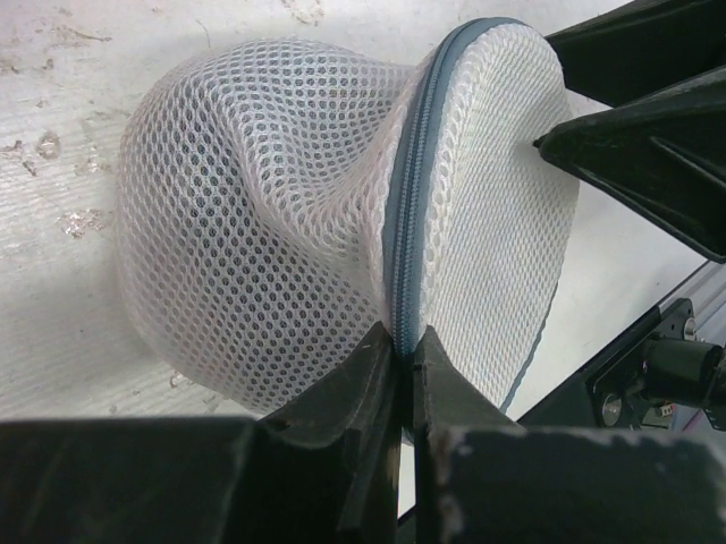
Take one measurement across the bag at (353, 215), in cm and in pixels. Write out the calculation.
Physical size ≈ 16.3 cm
Opposite edges: (116, 220), (572, 211)
Size in pixels = √((572 − 116)² + (220 − 211)²) = 456 px
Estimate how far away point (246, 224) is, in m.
0.15
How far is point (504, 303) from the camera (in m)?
0.18
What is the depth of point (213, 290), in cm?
15.8
